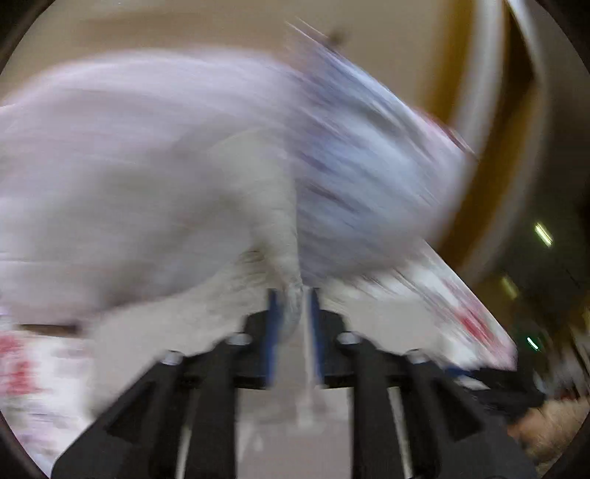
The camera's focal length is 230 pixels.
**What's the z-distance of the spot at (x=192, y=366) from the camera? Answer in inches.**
2.6 in.

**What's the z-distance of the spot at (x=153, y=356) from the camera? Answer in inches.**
8.0 in.

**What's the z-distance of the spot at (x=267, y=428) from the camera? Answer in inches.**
7.4 in.

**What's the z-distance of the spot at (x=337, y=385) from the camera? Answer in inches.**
2.6 in.

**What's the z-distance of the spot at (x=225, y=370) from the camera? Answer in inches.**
2.4 in.

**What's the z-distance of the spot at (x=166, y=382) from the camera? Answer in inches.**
2.1 in.

